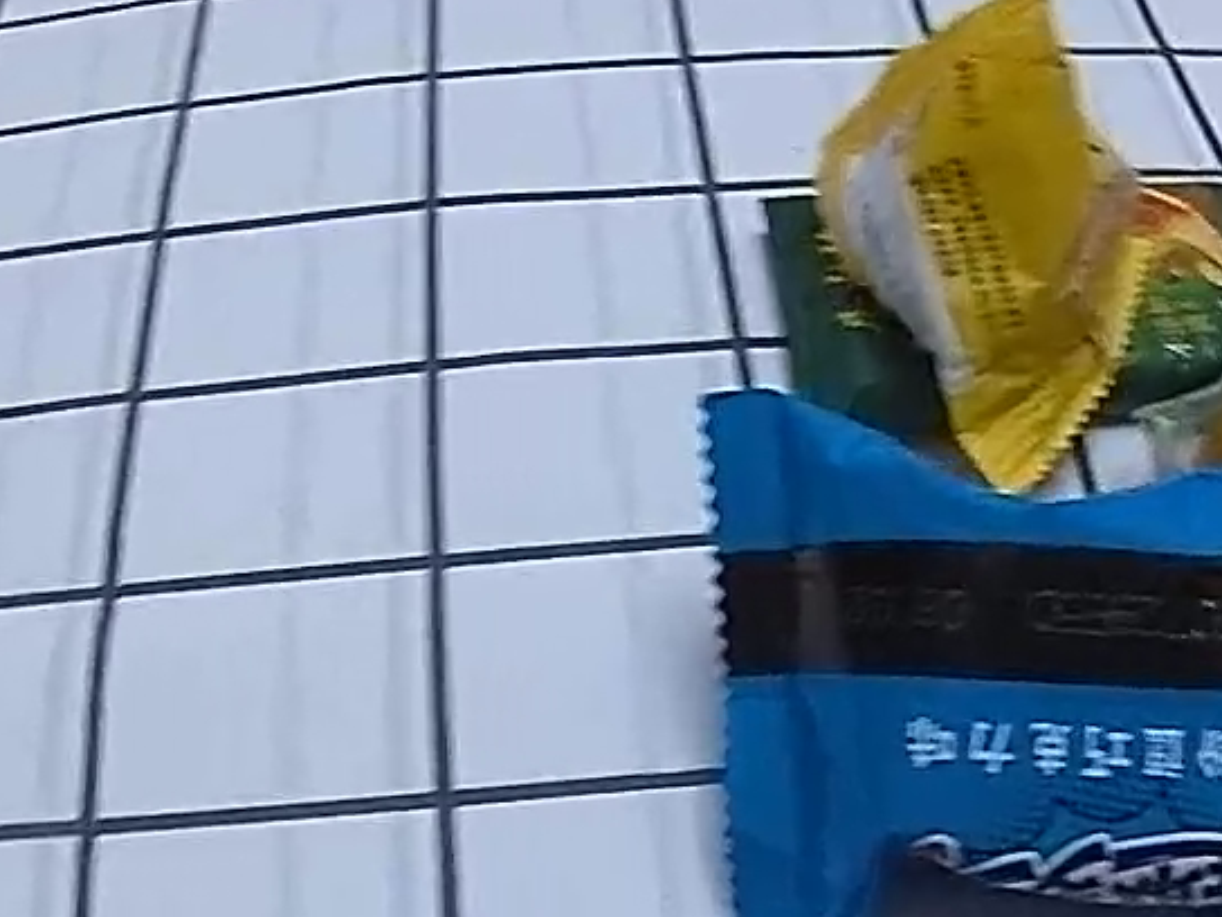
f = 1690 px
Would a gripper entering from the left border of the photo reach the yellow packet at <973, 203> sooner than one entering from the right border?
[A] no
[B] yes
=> A
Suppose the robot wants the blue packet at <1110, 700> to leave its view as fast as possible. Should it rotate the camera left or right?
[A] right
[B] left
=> B
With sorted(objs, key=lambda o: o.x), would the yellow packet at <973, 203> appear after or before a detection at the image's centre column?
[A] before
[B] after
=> B
